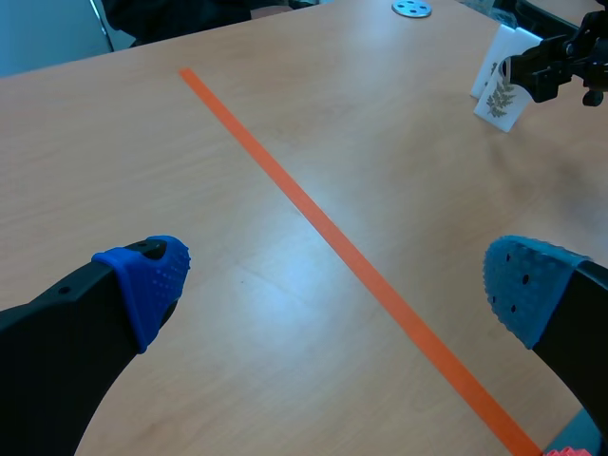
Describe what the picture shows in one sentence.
An orange strip runs diagonally across a light wooden table between two black gripper fingers with blue tips, with white leaf-patterned items beside a black device at the upper right and a blue object with holes at the top.
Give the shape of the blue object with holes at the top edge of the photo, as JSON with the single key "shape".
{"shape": "round"}
closer one? the spot at pixel (419, 357) / the spot located at (499, 90)
spot at pixel (419, 357)
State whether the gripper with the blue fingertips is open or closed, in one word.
Open
